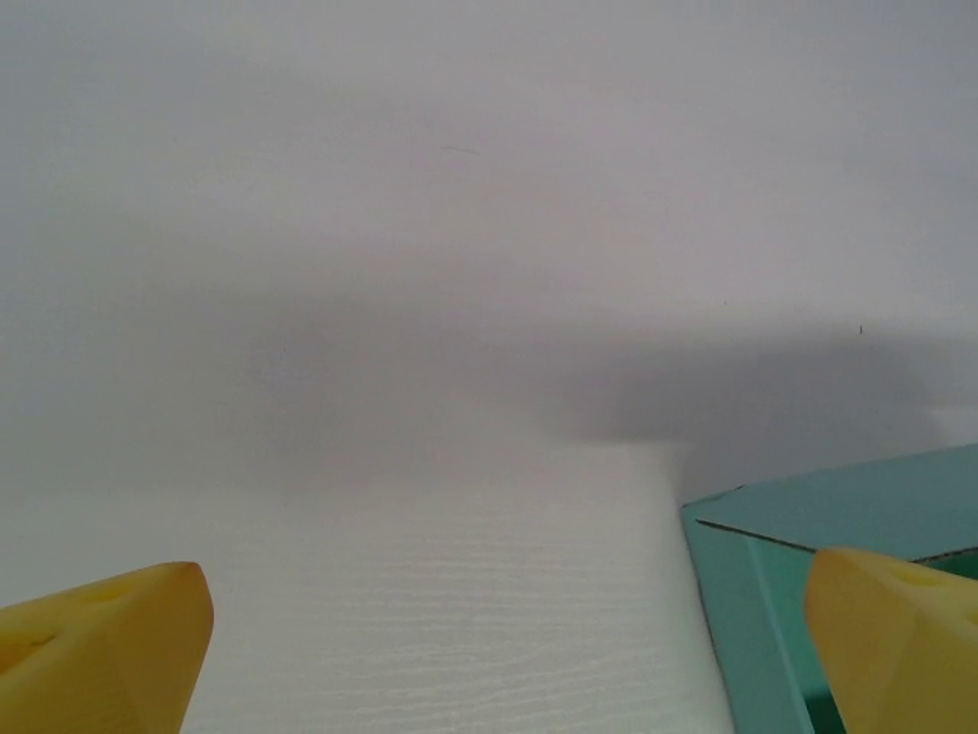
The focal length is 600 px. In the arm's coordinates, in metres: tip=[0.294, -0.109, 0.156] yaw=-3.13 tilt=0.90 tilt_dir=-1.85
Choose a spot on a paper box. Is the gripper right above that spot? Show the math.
Paper box: pixel (755, 535)
Going straight down, the gripper lands at: (362, 603)
Gap right in the image ~ 0.129 m
Gap up in the image ~ 0.023 m
Image right, in the arm's axes = (cos(yaw), sin(yaw)) = (cos(-3.13), sin(-3.13)) = (-1.000, -0.012)
Image up, in the arm's axes = (-sin(yaw), cos(yaw)) = (0.012, -1.000)
Move = gap right * image right + gap up * image up = 0.129 * (-1.000, -0.012) + 0.023 * (0.012, -1.000) = (-0.129, -0.025) m
Target = tip + move = (0.294, -0.109) + (-0.129, -0.025) = (0.165, -0.134) m
Distance to move = sqrt((-0.129)**2 + (-0.025)**2) = 0.131 m
Lined up (within 0.02 m)? 0.131 >= 0.02, so no
